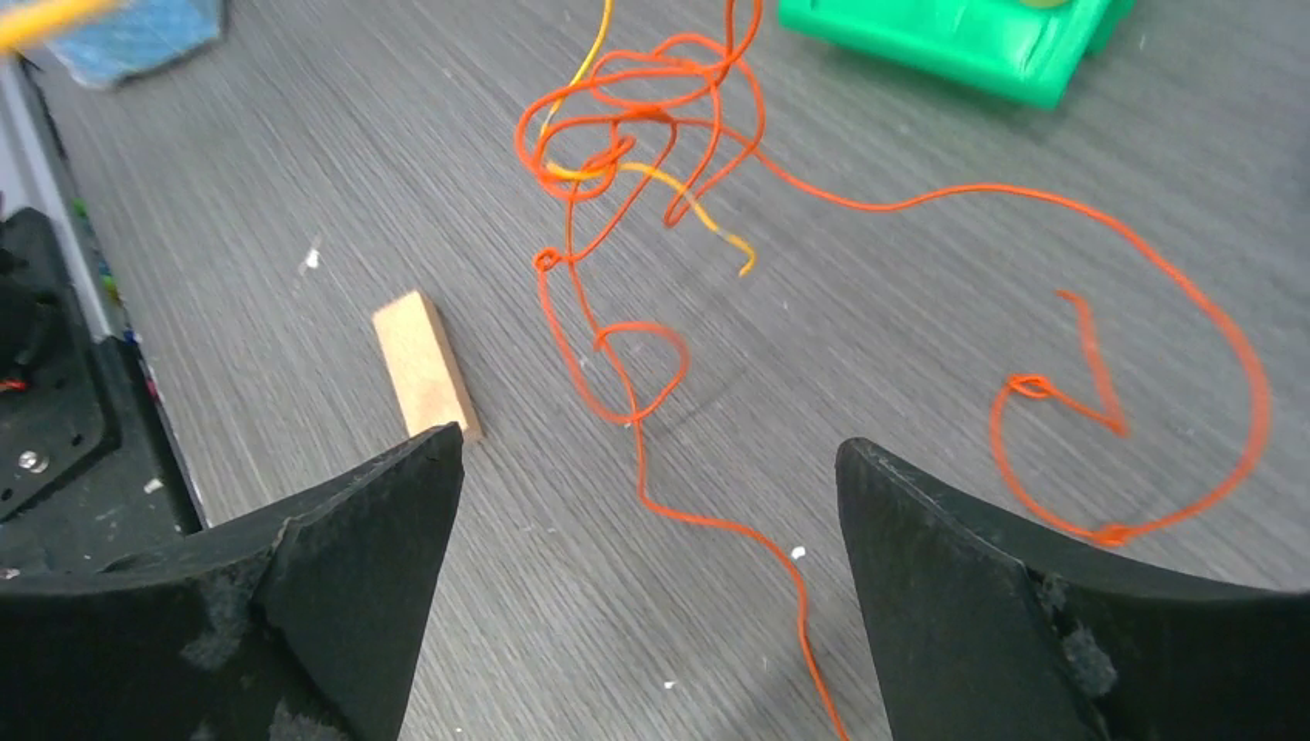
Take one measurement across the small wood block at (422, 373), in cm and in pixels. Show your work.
True size ≈ 2.7 cm
Edges: (394, 384), (457, 361)
Size in the image = sqrt((457 - 394)^2 + (384 - 361)^2) = 67 px
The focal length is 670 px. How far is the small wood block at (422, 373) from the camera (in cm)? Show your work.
Distance = focal length * true size / size in the image = 670 * 2.7 / 67 = 27.0 cm
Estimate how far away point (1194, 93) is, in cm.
26.0
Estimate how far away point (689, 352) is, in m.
0.270
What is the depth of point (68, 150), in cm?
43.0
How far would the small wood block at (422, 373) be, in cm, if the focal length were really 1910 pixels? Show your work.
Distance = focal length * true size / size in the image = 1910 * 2.7 / 67 = 77.0 cm
